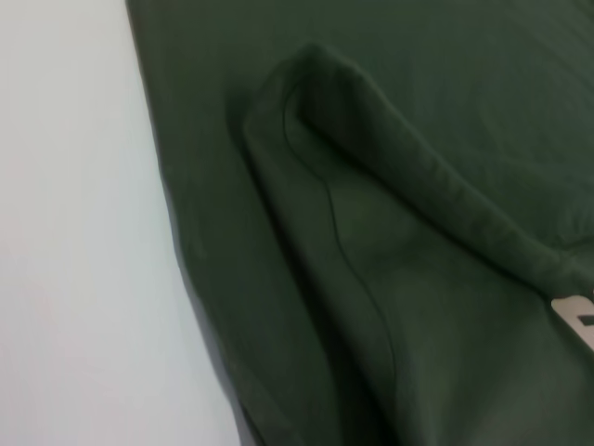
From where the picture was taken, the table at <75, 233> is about 0.206 m away.
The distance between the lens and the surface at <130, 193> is 0.225 m.
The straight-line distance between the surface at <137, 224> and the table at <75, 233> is 0.023 m.
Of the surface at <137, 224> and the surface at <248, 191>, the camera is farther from the surface at <248, 191>.
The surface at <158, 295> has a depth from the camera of 0.210 m.
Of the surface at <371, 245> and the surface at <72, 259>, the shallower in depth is the surface at <72, 259>.
